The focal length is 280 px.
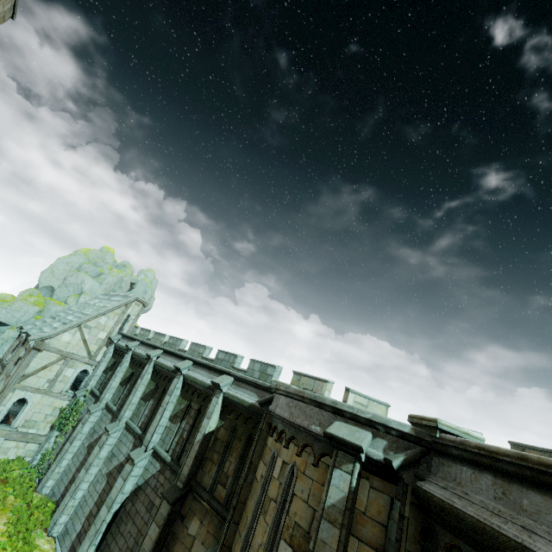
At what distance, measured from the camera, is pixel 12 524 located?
12969 millimetres

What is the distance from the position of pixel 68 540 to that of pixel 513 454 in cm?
1939

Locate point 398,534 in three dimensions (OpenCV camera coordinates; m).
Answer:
(2.14, 4.50, 4.81)

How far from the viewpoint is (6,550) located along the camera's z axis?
11.7m

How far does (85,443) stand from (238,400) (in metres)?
12.8

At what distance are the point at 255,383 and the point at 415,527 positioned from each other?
7903 millimetres

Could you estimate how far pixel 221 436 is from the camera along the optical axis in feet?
39.1

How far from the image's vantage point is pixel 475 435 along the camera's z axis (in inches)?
198

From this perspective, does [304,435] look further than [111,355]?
No

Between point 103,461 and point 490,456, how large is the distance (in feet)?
61.8

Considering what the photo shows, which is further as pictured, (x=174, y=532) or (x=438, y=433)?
(x=174, y=532)

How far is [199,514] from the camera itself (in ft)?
34.4

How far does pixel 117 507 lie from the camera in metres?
12.6

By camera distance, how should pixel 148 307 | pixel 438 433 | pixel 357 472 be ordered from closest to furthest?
pixel 438 433, pixel 357 472, pixel 148 307

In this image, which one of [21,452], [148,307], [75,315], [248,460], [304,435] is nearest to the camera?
[304,435]

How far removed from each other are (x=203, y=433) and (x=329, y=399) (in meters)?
8.00

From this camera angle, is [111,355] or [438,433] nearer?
[438,433]

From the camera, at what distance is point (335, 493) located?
5.53 metres

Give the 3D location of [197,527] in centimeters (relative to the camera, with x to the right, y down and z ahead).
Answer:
(-293, 934, 1025)

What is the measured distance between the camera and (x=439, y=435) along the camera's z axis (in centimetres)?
501

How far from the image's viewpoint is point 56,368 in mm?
20469

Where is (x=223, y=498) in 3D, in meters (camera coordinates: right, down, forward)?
(-1.95, 8.31, 10.33)

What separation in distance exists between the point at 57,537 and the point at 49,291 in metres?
29.4
